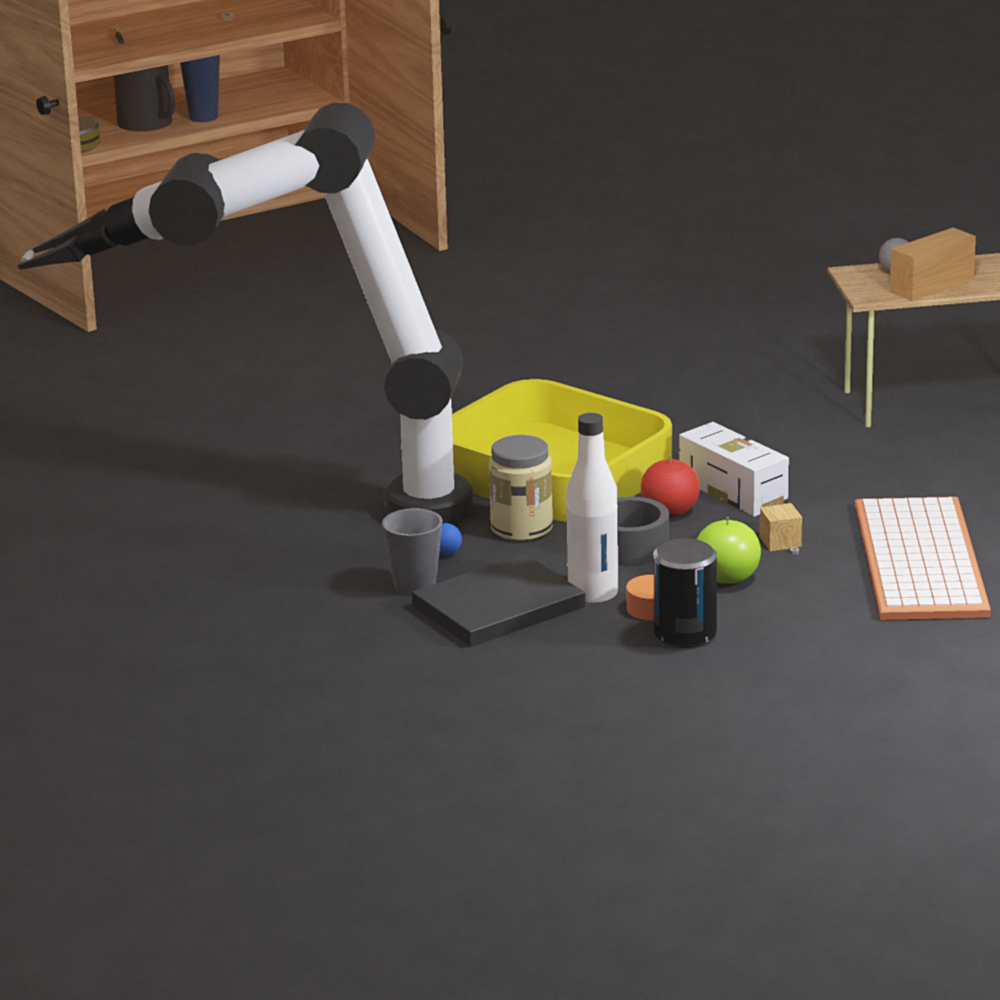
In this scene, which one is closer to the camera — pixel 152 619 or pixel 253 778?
pixel 253 778

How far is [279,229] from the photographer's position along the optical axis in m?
5.005

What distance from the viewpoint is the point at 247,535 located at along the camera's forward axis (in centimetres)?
405.8

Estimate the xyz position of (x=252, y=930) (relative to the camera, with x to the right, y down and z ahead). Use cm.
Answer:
(-25.1, 43.6, 325.9)

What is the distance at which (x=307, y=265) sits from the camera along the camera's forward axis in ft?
15.971

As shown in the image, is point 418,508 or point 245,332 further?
point 245,332

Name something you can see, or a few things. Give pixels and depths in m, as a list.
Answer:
- can [685,592]: 3.730 m
- ball [449,540]: 3.970 m

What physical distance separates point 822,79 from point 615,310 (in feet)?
3.545

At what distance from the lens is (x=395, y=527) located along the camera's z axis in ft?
12.841

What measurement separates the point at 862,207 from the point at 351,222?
134.9 cm

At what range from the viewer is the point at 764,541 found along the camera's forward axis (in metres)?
4.000

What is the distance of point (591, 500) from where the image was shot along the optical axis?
3813 mm

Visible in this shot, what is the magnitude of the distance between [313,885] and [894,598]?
2.869ft

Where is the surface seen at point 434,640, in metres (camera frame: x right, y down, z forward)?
(-0.077, 0.166, 3.798)

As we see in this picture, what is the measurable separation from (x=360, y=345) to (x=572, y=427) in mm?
429

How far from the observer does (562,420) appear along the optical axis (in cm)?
431.1

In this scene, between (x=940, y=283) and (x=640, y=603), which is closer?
(x=640, y=603)

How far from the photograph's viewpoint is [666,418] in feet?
13.753
